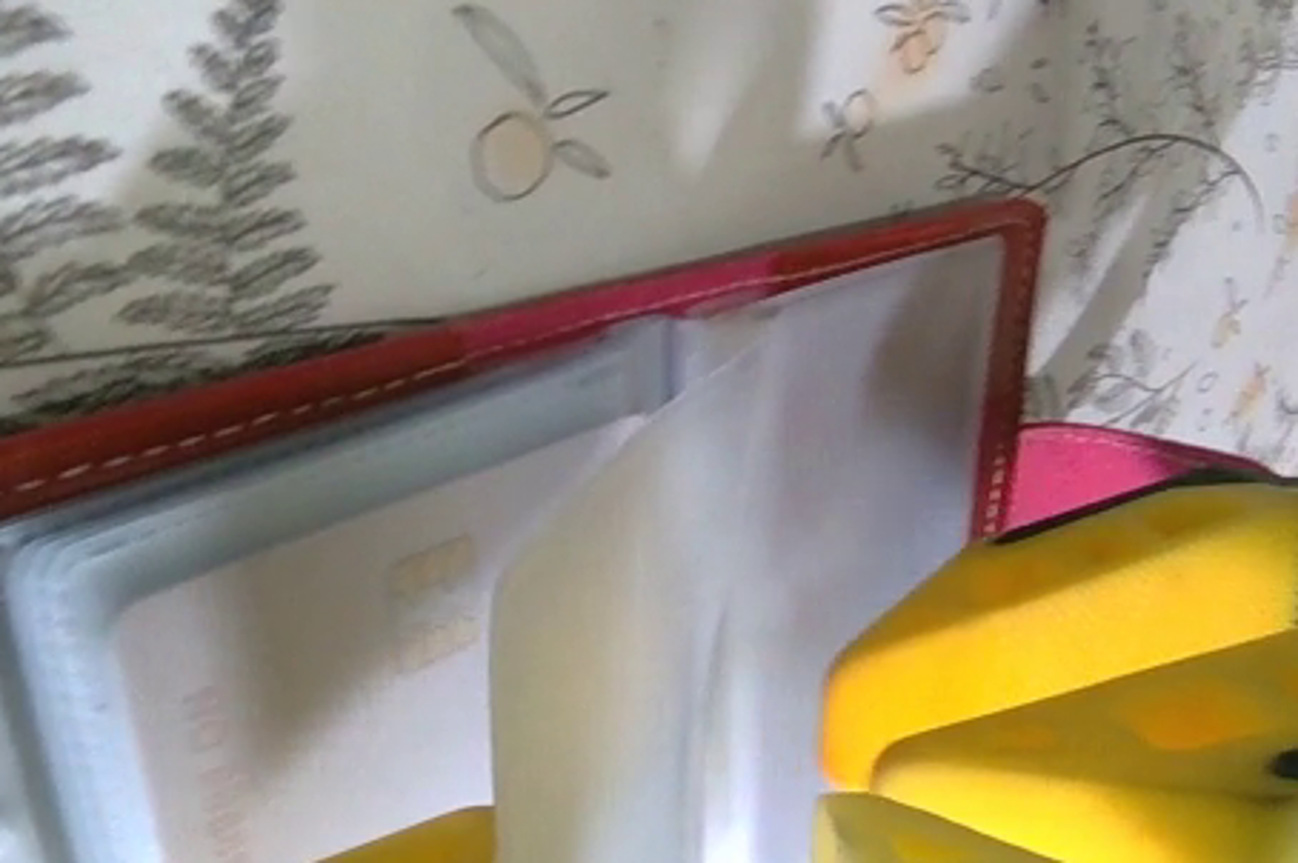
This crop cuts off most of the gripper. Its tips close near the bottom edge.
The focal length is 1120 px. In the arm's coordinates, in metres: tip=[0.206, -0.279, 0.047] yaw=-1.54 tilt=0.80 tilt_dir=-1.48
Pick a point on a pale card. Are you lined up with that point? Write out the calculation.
Pale card: at (273, 687)
Where the gripper would land if lowered vertically: (511, 745)
Error right in the image ~ -0.021 m
Error up in the image ~ 0.016 m
Image right, in the arm's axes = (cos(yaw), sin(yaw)) = (cos(-1.54), sin(-1.54)) = (0.031, -1.000)
Image up, in the arm's axes = (-sin(yaw), cos(yaw)) = (1.000, 0.031)
Move = error right * image right + error up * image up = -0.021 * (0.031, -1.000) + 0.016 * (1.000, 0.031) = (0.015, 0.021) m
Target = tip + move = (0.206, -0.279) + (0.015, 0.021) = (0.221, -0.258) m
Length of the move = sqrt(0.015**2 + 0.021**2) = 0.026 m
Lined up (within 0.02 m)? 0.026 >= 0.02, so no
